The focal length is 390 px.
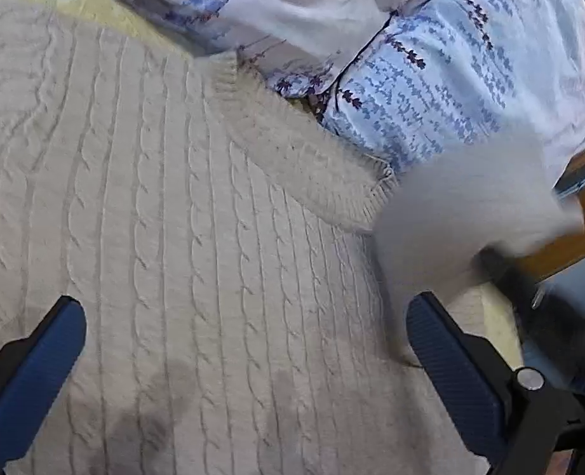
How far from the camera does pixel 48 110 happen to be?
0.133 meters

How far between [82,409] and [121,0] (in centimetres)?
23.0

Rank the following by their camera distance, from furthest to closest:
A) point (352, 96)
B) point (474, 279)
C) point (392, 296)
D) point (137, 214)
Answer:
point (352, 96) > point (392, 296) > point (474, 279) > point (137, 214)

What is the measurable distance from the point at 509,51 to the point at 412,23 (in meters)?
0.109

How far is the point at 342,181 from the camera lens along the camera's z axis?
31.1 centimetres

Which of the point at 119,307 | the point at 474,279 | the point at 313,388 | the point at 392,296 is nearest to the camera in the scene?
the point at 119,307

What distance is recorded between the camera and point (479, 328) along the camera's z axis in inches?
17.50

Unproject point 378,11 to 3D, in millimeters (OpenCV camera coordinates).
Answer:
(77, -186, 281)

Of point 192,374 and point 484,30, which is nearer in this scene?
point 192,374

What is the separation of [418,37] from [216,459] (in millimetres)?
334

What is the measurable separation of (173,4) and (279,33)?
0.074 m

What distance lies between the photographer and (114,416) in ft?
0.379

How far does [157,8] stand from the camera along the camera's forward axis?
213 mm

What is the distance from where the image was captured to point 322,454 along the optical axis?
0.178 meters

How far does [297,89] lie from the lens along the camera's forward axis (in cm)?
29.2

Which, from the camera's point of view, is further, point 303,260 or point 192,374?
point 303,260

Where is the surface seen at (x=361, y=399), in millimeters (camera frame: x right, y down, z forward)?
(43, 98, 219)

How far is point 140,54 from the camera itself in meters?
0.187

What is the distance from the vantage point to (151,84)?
18.8cm

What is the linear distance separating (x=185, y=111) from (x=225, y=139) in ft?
0.100

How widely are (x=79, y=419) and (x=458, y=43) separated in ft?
1.218

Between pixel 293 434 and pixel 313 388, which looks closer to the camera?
pixel 293 434

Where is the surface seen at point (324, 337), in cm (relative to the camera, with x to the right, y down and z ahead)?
(1.9, 5.7, 21.7)
